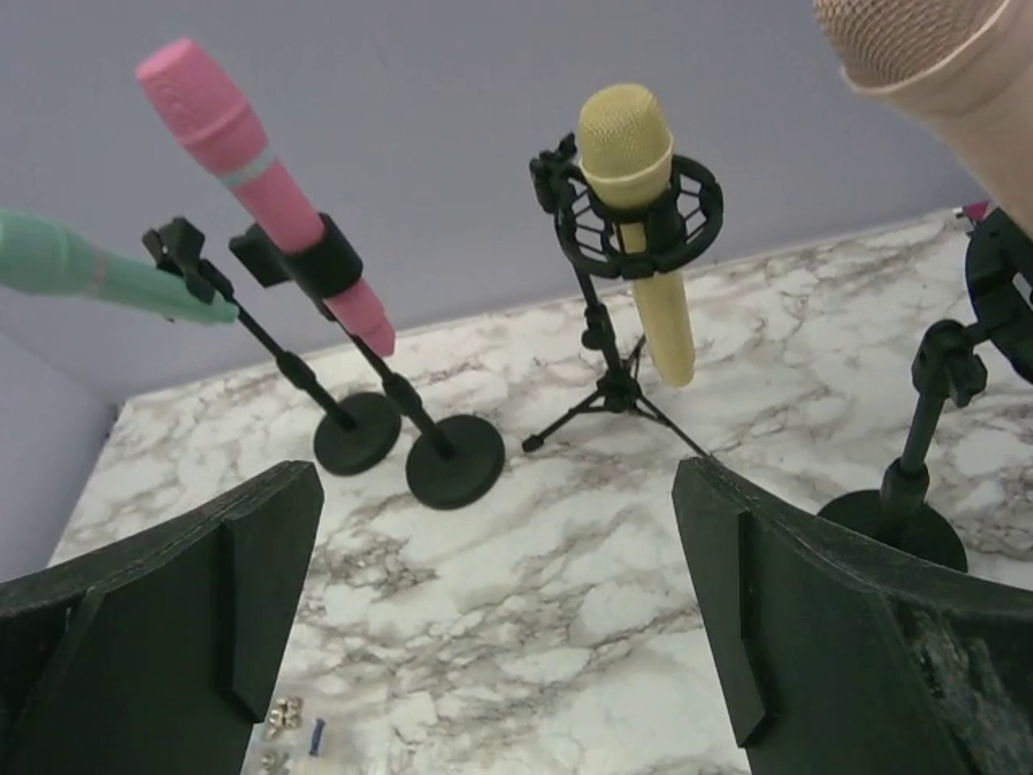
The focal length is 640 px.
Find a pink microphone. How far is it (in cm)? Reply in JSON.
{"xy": [205, 112], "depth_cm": 33.0}
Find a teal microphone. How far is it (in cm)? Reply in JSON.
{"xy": [44, 259], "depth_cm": 35.3}
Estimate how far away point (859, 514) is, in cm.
50.2
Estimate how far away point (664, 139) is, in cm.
31.7
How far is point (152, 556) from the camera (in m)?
0.089
